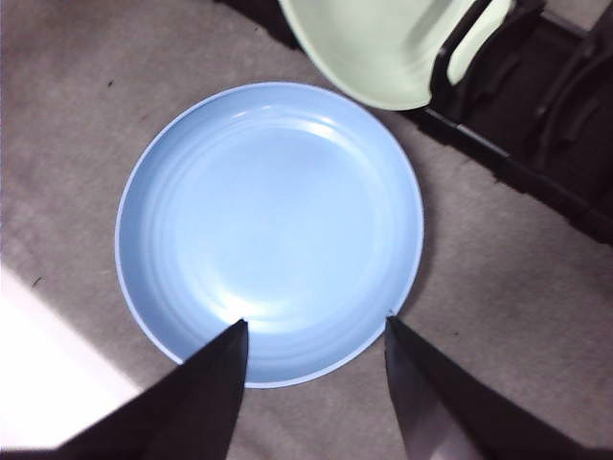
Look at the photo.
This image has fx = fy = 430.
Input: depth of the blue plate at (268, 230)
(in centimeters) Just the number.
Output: 30.1
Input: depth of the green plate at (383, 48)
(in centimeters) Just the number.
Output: 28.2
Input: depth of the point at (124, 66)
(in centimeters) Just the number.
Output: 34.4
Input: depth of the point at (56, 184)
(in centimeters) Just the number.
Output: 32.8
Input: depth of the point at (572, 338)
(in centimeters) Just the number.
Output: 27.0
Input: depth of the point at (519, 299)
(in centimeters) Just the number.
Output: 27.8
